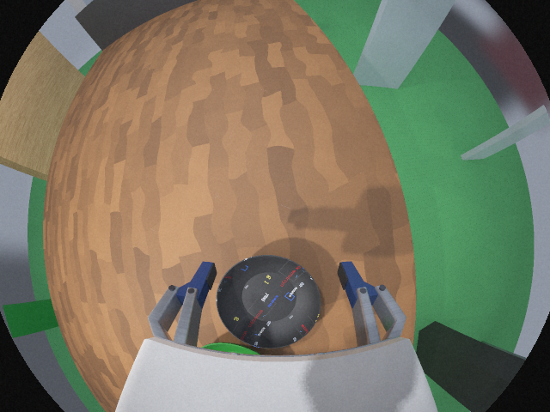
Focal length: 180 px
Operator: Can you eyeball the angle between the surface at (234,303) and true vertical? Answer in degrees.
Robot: 54°
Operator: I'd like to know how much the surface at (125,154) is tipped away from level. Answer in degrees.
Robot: 0°
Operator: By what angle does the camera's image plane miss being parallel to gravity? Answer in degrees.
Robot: 81°
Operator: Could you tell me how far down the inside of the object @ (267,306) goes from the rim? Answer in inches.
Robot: 1.1 inches
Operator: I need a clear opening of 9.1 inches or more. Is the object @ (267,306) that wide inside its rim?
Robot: No
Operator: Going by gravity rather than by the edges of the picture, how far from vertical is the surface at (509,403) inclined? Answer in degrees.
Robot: 0°
